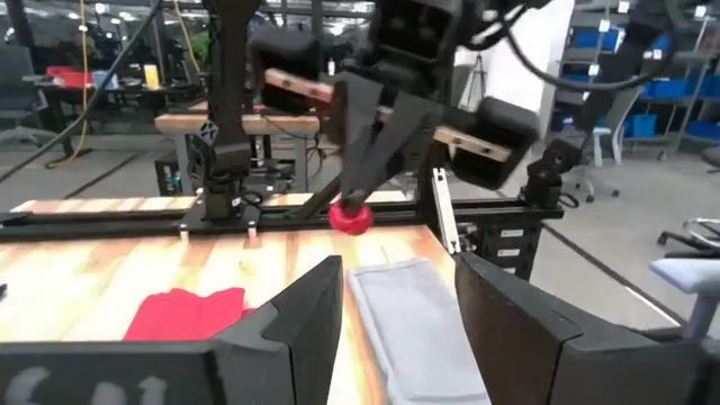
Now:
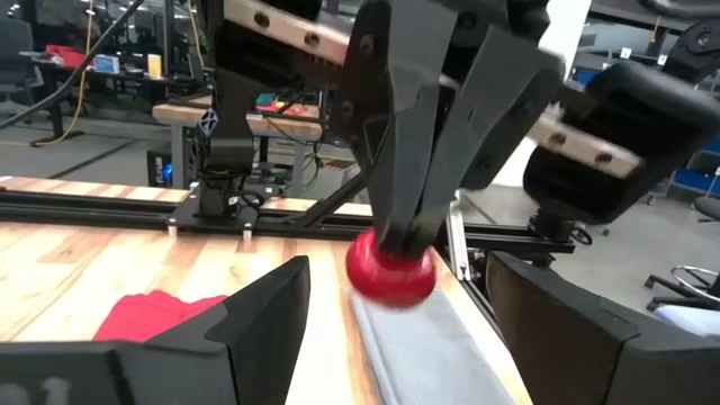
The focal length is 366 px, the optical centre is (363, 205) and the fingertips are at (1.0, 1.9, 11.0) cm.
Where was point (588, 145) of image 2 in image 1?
[476, 144]
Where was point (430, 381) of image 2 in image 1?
[420, 349]
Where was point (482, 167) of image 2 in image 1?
[410, 160]
